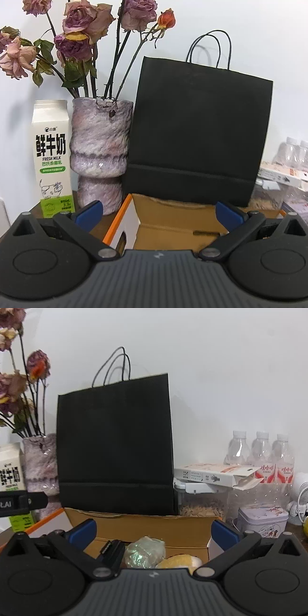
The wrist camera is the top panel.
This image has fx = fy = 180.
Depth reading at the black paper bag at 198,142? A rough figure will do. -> Maybe 0.31 m.
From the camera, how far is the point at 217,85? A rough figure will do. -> Around 0.29 m.
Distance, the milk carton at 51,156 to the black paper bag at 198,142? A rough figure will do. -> Roughly 0.27 m in a straight line.
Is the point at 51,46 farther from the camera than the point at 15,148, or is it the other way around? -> The point at 15,148.
